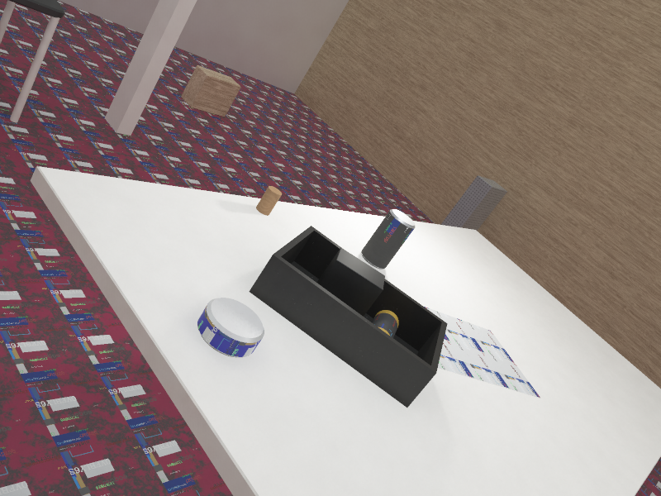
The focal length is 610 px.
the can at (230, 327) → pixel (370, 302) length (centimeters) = 30.0
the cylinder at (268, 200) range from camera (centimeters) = 121.6
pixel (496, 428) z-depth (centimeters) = 103.3
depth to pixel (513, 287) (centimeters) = 184.2
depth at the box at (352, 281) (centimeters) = 99.8
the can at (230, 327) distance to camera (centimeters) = 77.6
